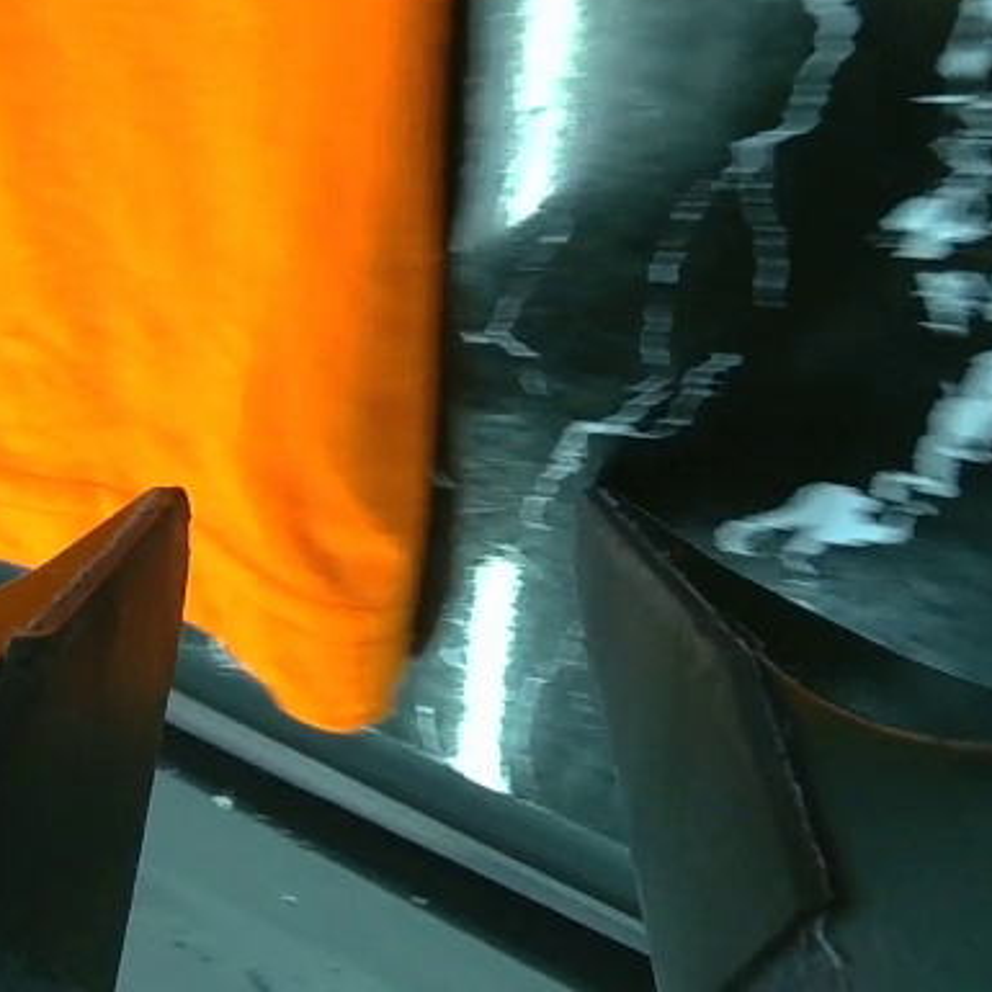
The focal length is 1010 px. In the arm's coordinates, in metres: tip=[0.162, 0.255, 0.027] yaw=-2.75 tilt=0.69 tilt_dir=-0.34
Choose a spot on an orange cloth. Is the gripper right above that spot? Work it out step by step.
Orange cloth: at (39, 52)
Where the gripper would land: (412, 487)
Error right in the picture ~ -0.068 m
Error up in the picture ~ 0.061 m
Picture right, in the arm's axes = (cos(yaw), sin(yaw)) = (cos(-2.75), sin(-2.75)) = (-0.924, -0.382)
Picture up, in the arm's axes = (-sin(yaw), cos(yaw)) = (0.382, -0.924)
Move = error right * picture right + error up * picture up = -0.068 * (-0.924, -0.382) + 0.061 * (0.382, -0.924) = (0.086, -0.030) m
Target = tip + move = (0.162, 0.255) + (0.086, -0.030) = (0.248, 0.225) m
Length of the move = sqrt(0.086**2 + (-0.030)**2) = 0.091 m
Lined up (within 0.02 m)? 0.091 >= 0.02, so no
